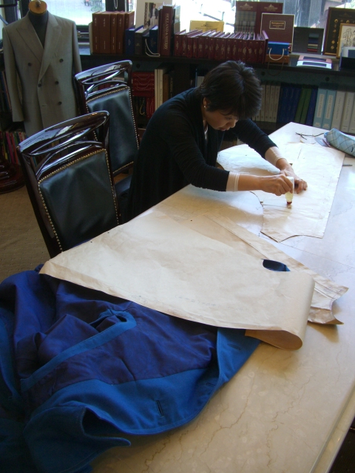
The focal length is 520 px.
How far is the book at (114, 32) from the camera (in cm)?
348.6
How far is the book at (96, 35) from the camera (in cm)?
349.9
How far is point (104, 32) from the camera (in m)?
3.454
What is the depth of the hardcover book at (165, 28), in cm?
344.5
